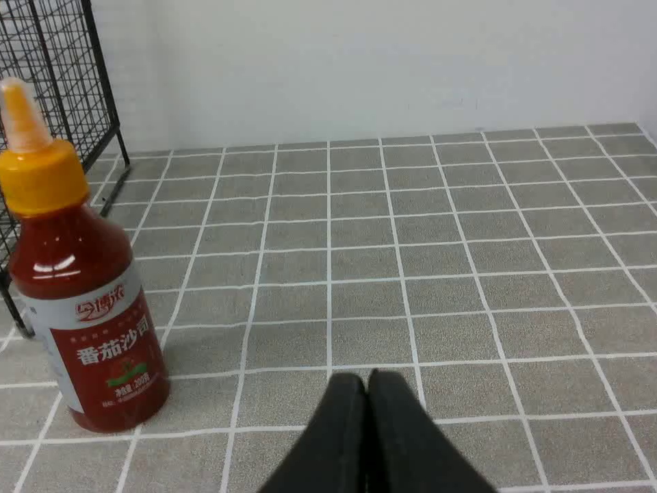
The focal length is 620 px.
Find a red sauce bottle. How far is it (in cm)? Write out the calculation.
Position in the image: (89, 309)
Edges: (10, 78), (126, 429)
Size in the image = √((126 − 10)² + (429 − 78)²) = 370 px
Actual size ≈ 17.6 cm
Distance = focal length × actual size ÷ size in the image = 620 × 17.6 ÷ 370 = 29.5 cm
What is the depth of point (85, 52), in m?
0.51
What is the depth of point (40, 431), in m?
0.33
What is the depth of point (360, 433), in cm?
9.1
